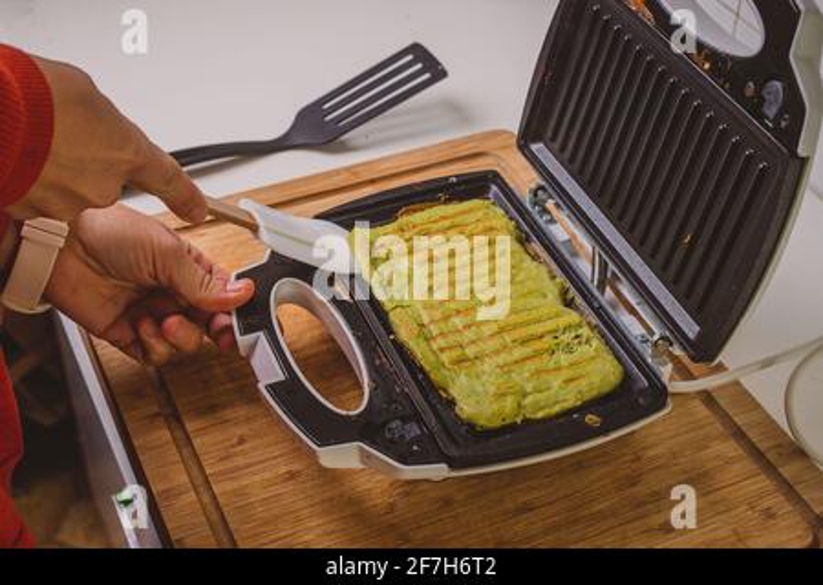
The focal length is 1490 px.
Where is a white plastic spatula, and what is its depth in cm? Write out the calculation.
Pixel: (291, 234)
Opposite edges: (207, 200), (353, 262)
Size in the image = √((353 - 207)² + (262 - 200)²) = 159 px
True size ≈ 11.3 cm
Depth = focal length · true size / size in the image = 1490 · 11.3 / 159 = 105.9 cm
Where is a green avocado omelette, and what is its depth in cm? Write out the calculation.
Pixel: (505, 344)
Opposite edges: (390, 223), (577, 406)
Size in the image = √((577 - 390)² + (406 - 223)²) = 262 px
True size ≈ 17.8 cm
Depth = focal length · true size / size in the image = 1490 · 17.8 / 262 = 101.2 cm
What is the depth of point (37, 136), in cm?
89.1
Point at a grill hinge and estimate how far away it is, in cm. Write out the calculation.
Pixel: (600, 275)
Opposite edges: (531, 189), (668, 364)
Size in the image = √((668 - 531)² + (364 - 189)²) = 222 px
True size ≈ 16.5 cm
Depth = focal length · true size / size in the image = 1490 · 16.5 / 222 = 110.7 cm
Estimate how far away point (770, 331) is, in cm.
113.4
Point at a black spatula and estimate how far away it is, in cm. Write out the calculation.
Pixel: (337, 108)
Opposite edges: (180, 163), (439, 64)
Size in the image = √((439 - 180)² + (163 - 64)²) = 277 px
True size ≈ 24.1 cm
Depth = focal length · true size / size in the image = 1490 · 24.1 / 277 = 129.6 cm
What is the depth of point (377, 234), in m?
1.084
